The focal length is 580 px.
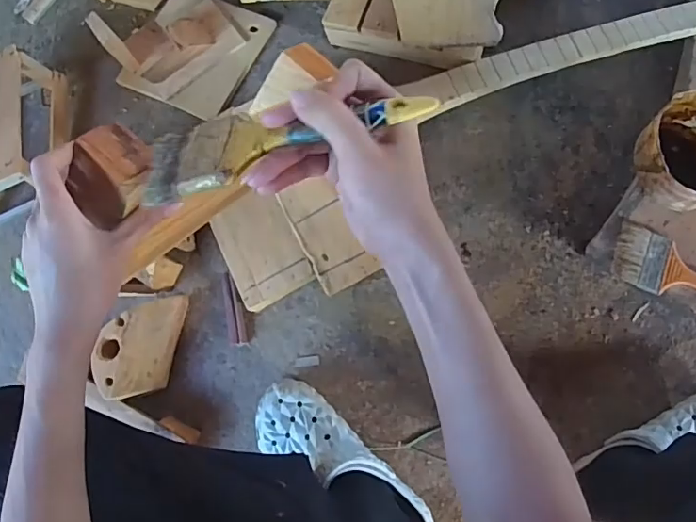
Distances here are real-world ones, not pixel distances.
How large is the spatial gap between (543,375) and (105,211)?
1.874 feet

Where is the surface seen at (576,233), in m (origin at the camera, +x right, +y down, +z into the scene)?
(0.302, -0.042, 0.729)

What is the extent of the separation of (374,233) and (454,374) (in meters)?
0.108

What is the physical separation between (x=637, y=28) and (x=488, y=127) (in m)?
0.260

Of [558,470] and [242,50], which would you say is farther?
[242,50]

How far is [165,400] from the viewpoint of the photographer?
0.801 m

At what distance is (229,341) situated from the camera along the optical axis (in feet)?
2.571

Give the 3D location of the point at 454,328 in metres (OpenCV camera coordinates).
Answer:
(0.071, 0.044, 0.378)

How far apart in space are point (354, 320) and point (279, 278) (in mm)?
114

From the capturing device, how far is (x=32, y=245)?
38.3cm

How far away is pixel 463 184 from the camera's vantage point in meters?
0.766

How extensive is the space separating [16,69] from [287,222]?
19.24 inches

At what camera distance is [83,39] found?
940 mm

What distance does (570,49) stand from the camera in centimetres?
69.7

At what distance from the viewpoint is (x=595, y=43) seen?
2.262 ft

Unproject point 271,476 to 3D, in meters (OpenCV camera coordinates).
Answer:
(-0.079, 0.222, 0.567)

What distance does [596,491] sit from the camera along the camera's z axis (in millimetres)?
514

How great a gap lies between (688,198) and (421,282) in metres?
0.390

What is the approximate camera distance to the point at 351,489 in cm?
63.0
